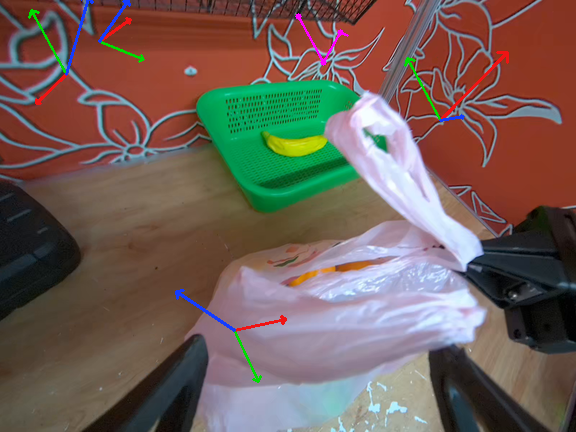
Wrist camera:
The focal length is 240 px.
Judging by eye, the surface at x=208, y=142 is 55.9 cm from the camera.
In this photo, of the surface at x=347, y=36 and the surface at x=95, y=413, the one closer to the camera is the surface at x=95, y=413.
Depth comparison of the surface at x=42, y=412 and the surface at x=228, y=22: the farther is the surface at x=228, y=22.
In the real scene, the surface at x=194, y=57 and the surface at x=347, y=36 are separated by 34.6 cm, point to point.
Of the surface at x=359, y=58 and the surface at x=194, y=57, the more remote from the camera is the surface at x=359, y=58.
